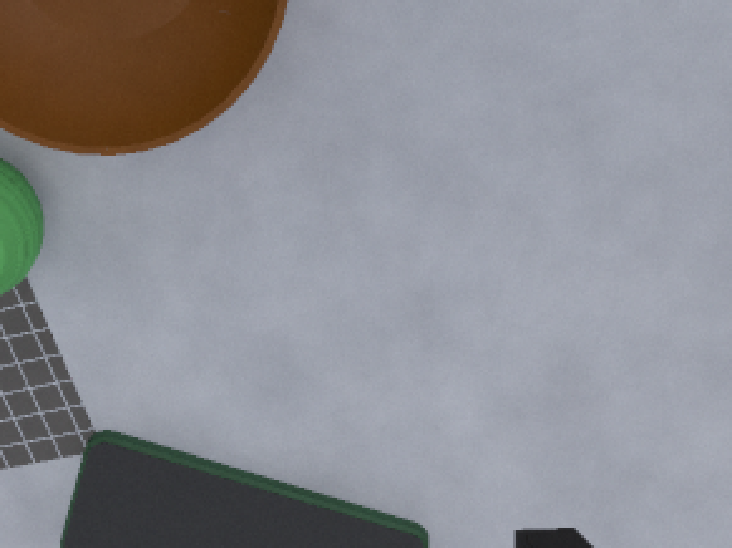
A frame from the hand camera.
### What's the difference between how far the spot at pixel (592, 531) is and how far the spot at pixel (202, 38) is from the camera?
11.1cm

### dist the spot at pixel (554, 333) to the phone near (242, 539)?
16.5cm

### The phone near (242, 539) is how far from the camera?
52.1cm

